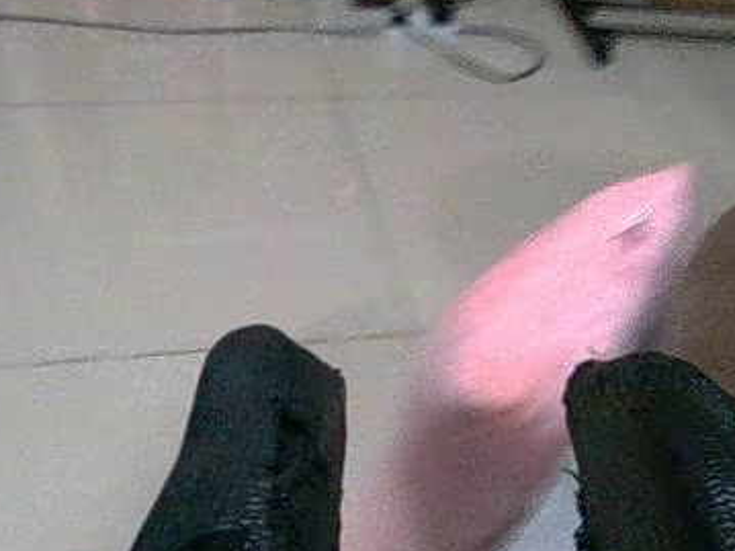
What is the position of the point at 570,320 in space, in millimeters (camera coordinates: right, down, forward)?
(109, 25, 445)

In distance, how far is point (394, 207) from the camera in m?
1.135

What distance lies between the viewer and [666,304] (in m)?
0.476

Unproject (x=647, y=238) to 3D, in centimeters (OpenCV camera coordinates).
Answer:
(17.5, -2.2, 51.4)

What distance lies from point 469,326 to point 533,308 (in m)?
0.036

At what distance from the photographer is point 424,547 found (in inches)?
19.33

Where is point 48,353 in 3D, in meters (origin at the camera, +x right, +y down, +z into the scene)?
(-0.339, 0.084, 0.896)

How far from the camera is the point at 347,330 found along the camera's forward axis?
0.939 metres

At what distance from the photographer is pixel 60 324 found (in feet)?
3.045

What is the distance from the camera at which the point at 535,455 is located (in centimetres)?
39.8

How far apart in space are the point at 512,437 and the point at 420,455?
0.084m

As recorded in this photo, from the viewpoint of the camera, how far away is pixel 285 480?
66 mm

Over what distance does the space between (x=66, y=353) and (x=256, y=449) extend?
88.7cm

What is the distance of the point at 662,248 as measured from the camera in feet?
1.699

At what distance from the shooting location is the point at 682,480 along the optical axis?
68mm
